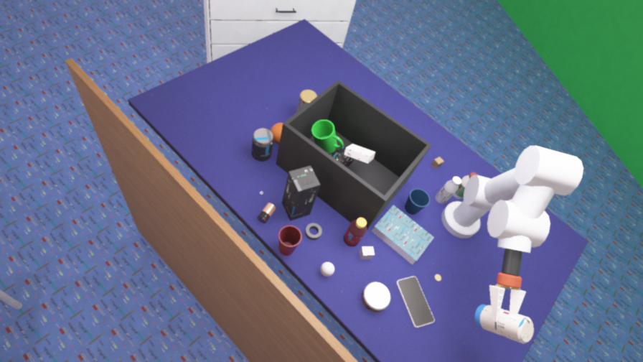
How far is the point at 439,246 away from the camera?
1360 mm

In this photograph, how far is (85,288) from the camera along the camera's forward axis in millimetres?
1930

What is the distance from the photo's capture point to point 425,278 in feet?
4.214

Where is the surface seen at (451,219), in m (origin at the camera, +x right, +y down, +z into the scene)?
(0.458, 0.136, 1.390)

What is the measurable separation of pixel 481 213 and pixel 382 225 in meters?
0.328

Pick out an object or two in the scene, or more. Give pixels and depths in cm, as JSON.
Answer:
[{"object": "mug", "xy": [324, 131], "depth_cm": 142.9}, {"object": "jar", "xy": [262, 144], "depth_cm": 132.7}, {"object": "ball", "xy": [327, 268], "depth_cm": 119.2}]

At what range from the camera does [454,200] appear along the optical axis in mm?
1485

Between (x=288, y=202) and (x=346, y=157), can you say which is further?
(x=346, y=157)

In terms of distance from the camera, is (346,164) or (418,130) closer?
(346,164)

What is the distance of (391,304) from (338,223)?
0.310 metres

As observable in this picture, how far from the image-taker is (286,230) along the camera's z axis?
1198 millimetres

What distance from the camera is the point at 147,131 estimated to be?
249.5 centimetres

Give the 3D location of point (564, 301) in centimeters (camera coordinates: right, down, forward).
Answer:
(149.2, 73.8, 241.6)

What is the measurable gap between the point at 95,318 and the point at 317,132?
1.419m

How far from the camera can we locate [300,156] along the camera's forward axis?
1.288 m

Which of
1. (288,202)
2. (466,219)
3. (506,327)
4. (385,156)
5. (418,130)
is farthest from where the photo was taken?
(418,130)

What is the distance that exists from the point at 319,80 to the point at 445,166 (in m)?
0.640

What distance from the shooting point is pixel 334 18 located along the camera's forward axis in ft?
7.835
